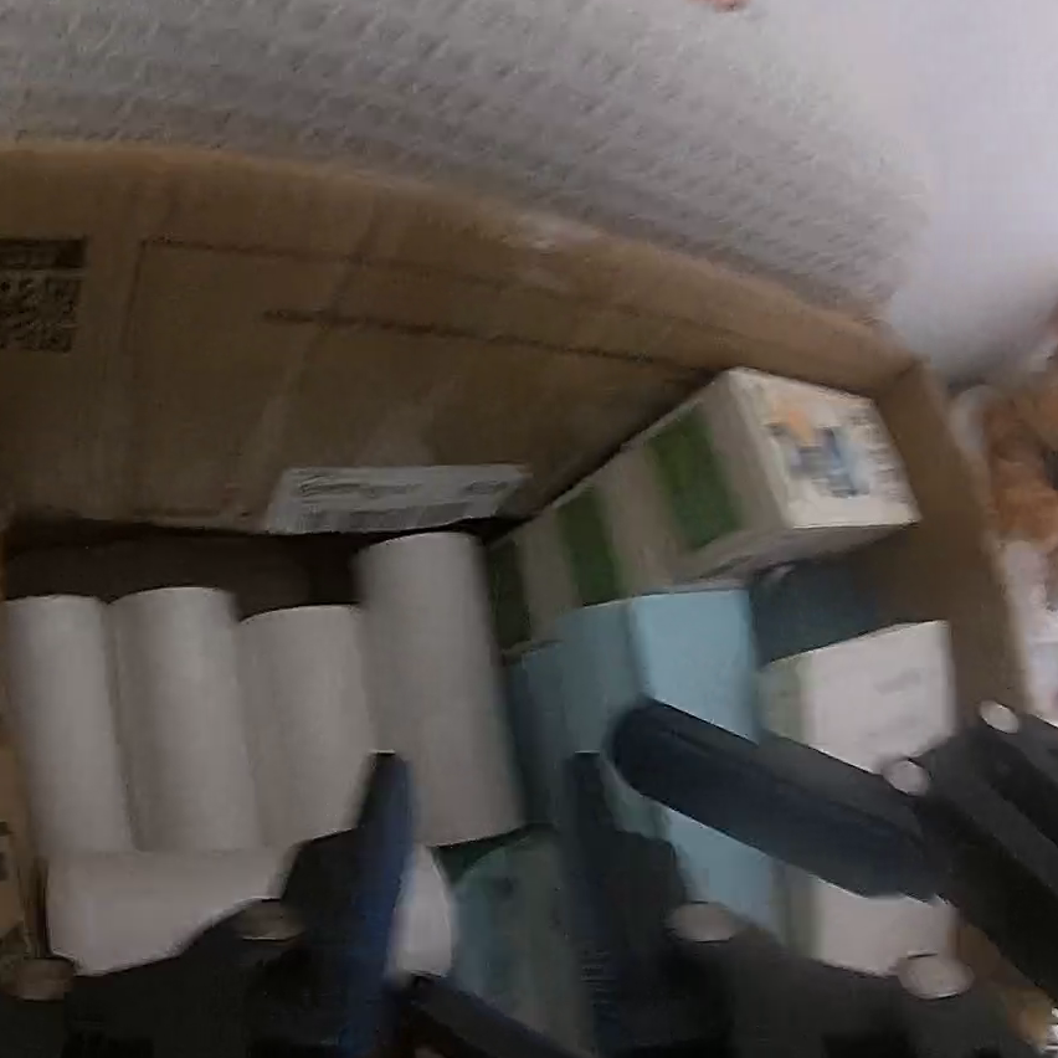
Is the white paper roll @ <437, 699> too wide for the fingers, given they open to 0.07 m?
No.
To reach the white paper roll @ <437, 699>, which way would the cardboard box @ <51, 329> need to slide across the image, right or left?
Right.
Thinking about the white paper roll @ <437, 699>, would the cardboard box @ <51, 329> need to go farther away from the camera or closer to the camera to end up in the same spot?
Farther.
